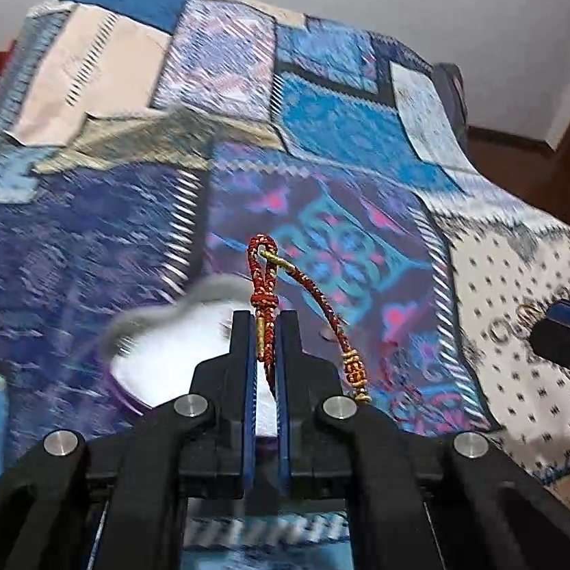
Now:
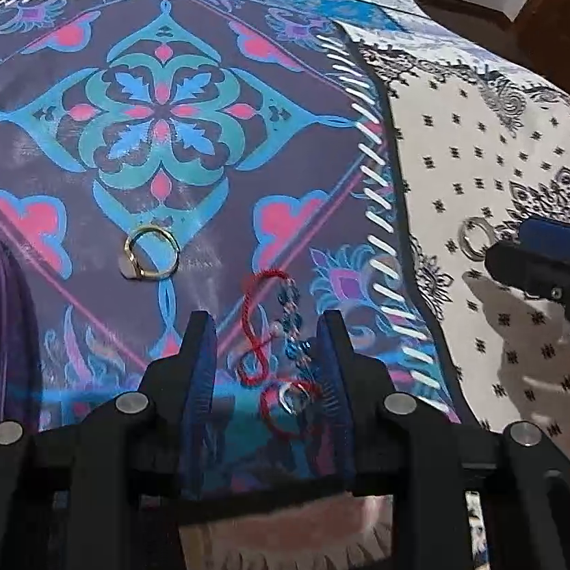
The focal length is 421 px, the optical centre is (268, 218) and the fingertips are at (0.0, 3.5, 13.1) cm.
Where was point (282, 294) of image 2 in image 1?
[397, 354]
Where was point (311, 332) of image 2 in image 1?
[412, 373]
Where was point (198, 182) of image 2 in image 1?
[356, 295]
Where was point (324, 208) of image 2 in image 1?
[415, 311]
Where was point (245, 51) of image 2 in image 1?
[373, 221]
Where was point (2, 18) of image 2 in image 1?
[221, 178]
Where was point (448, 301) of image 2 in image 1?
[481, 364]
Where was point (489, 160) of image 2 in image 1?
[510, 284]
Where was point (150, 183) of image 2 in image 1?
[332, 293]
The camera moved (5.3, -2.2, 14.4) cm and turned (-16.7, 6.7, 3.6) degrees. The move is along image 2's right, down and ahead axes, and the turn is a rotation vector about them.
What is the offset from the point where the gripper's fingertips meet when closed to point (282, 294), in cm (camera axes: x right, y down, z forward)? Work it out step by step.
Match in image 1: (397, 354)
Lens distortion: too large to triangulate
Depth: about 14.8 cm
Right of the camera = (x - centre x) * depth / focal length = (282 - 268) * 14.8 / 421 = 0.5 cm
Down from the camera = (y - centre y) * depth / focal length = (294 - 218) * 14.8 / 421 = 2.7 cm
From the fingertips = (right, down, depth) - fingertips = (0.5, 2.7, 14.8) - (0.0, 3.5, 13.1) = (0.5, -0.8, 1.7) cm
Would the fingertips close on that exact spot? no
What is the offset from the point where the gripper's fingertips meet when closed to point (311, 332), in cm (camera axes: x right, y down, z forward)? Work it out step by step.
Match in image 1: (412, 373)
Lens distortion: too large to triangulate
Depth: about 14.4 cm
Right of the camera = (x - centre x) * depth / focal length = (311 - 268) * 14.4 / 421 = 1.5 cm
Down from the camera = (y - centre y) * depth / focal length = (332 - 218) * 14.4 / 421 = 3.9 cm
From the fingertips = (right, down, depth) - fingertips = (1.5, 3.9, 14.4) - (0.0, 3.5, 13.1) = (1.5, 0.4, 1.3) cm
Would the fingertips close on that exact spot? maybe
